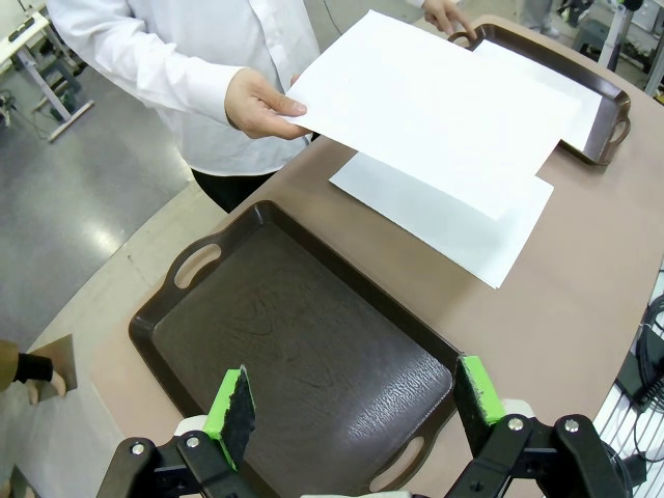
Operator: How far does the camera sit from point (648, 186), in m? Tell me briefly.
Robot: Estimated at 0.508m.
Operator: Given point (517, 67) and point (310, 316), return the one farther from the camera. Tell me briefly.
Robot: Point (517, 67), by depth.
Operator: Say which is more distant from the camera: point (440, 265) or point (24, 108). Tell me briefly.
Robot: Point (24, 108), by depth.
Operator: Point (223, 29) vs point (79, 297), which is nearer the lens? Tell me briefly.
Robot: Point (223, 29) is in front.
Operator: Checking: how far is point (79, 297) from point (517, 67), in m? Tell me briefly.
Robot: 1.858m or so.
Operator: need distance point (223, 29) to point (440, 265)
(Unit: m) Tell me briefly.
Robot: Somewhere around 0.469m.
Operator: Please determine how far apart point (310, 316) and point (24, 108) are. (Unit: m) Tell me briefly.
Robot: approx 3.699m
